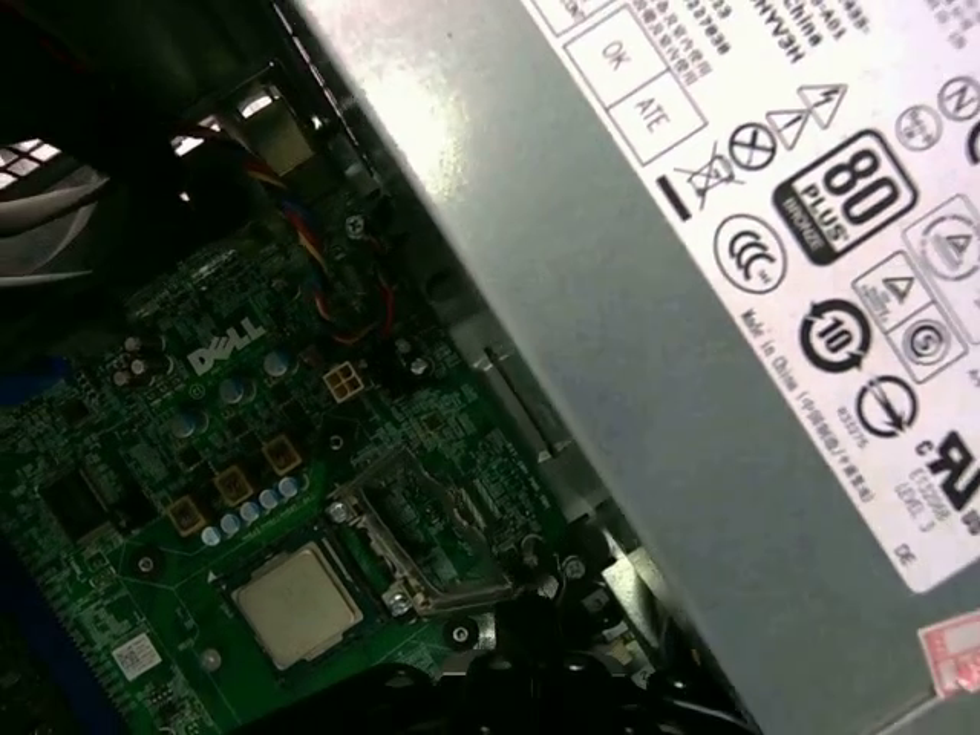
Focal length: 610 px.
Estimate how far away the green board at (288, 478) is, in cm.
20.2
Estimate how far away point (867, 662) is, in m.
0.06
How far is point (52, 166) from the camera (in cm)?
14.1
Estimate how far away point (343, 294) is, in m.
0.20
